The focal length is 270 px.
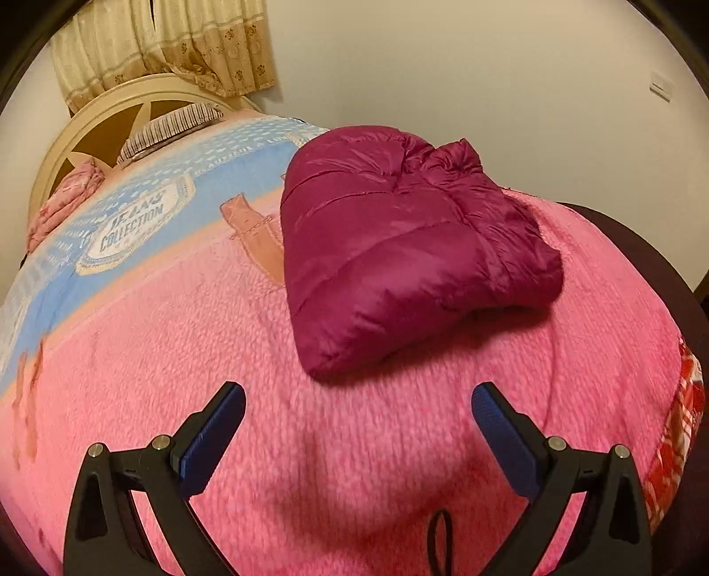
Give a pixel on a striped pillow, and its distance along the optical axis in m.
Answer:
(173, 128), 0.974 m

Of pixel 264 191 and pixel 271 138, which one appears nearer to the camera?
pixel 264 191

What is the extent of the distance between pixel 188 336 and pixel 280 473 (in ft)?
0.422

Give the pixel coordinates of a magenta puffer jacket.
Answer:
(399,248)

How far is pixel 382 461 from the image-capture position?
0.416 ft

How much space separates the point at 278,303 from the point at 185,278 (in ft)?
0.408

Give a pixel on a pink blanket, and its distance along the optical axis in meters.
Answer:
(177, 377), 0.162 meters

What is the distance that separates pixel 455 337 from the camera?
0.163 metres

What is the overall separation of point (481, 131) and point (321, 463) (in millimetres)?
1360

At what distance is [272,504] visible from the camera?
0.371 ft

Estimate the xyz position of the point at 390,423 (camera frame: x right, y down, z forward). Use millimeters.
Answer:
(18, 63, 138)

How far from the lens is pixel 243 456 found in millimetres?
129

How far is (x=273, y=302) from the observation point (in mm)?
203

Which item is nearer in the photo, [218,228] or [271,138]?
[218,228]

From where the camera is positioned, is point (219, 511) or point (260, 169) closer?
point (219, 511)

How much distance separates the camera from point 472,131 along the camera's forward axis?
1.019 meters

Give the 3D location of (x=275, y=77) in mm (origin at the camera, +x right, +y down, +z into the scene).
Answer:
(-571, -1609, 1359)

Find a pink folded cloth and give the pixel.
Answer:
[66,199]

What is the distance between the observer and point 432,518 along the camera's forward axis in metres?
0.108

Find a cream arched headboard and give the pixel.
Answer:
(89, 119)

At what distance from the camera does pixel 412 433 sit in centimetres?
13.4

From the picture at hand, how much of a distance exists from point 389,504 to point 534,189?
4.135 ft
